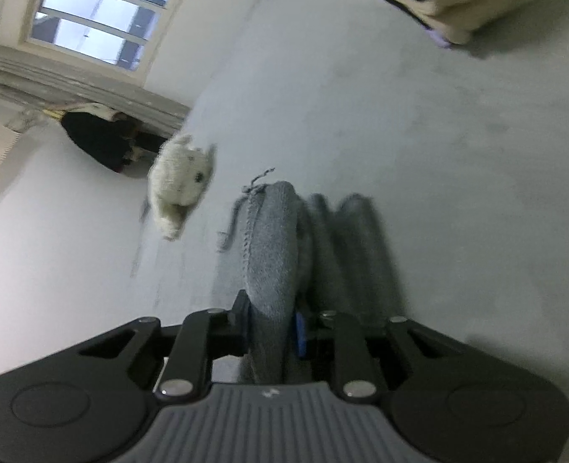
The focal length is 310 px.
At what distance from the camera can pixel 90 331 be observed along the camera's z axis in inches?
61.14

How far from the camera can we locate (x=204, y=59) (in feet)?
7.123

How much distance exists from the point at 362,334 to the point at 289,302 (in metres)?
0.043

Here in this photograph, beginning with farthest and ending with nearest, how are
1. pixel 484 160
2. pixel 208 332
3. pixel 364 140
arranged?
pixel 364 140
pixel 484 160
pixel 208 332

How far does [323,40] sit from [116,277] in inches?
78.72

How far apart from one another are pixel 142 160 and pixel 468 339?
290.7 centimetres

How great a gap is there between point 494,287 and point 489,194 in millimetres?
48

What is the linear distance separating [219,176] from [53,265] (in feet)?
5.804

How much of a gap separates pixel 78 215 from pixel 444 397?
7.979 ft

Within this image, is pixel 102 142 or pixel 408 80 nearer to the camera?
pixel 408 80

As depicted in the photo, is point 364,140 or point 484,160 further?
point 364,140

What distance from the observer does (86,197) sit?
6.741 feet

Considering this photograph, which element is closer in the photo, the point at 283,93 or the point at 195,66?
the point at 283,93

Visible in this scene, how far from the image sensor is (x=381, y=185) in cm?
20.8

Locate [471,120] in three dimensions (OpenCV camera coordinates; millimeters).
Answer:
(112, -64, 153)

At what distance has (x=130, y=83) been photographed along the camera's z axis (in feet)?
7.202

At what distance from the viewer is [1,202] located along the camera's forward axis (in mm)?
1551

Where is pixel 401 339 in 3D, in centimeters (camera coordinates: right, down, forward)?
(3.2, 2.9, 7.8)

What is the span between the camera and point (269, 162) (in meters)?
0.391

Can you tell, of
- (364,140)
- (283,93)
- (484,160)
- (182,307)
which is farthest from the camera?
(182,307)

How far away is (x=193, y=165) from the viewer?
64.0 cm

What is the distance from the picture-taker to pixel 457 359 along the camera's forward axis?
64 millimetres

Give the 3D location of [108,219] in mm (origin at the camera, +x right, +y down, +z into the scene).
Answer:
(-1310, -81, 2076)
